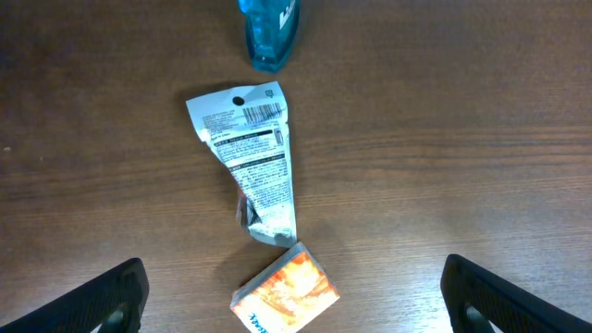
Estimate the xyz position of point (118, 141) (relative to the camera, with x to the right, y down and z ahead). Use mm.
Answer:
(-151, -21, 253)

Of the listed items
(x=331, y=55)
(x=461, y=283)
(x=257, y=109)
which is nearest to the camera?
(x=461, y=283)

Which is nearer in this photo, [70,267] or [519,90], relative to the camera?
[70,267]

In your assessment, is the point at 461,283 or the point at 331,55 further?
the point at 331,55

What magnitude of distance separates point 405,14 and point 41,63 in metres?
0.317

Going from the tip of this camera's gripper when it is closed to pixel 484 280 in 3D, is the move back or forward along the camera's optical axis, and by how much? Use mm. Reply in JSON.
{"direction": "back", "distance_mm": 20}

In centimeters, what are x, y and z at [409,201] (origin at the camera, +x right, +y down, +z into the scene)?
(10.2, 3.1, 27.2)

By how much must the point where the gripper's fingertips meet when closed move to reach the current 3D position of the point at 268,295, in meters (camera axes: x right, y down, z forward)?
(-0.021, 0.066, 0.138)

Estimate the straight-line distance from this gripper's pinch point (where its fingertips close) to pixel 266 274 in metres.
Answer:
0.158

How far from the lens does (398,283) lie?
0.894 feet

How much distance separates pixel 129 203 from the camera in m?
0.254

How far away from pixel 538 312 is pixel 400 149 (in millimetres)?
220

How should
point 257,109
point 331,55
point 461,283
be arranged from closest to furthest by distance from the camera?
point 461,283
point 257,109
point 331,55

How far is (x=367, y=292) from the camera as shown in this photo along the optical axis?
0.270 metres

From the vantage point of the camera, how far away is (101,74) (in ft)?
0.826

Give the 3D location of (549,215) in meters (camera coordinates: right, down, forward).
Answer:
(0.241, 0.046, 0.282)

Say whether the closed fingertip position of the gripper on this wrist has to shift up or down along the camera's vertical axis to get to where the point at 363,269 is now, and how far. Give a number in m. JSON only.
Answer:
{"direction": "down", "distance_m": 0.059}

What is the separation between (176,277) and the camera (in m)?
0.258

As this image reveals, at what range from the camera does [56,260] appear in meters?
0.250

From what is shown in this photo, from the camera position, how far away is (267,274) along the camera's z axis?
0.242 m

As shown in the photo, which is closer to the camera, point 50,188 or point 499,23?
point 50,188

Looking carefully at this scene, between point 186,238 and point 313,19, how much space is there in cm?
22.1

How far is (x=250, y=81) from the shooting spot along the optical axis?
261 mm

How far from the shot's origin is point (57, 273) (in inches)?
9.85

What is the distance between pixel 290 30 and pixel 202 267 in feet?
0.680

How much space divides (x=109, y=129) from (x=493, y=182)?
1.136 ft

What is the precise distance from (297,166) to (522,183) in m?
0.213
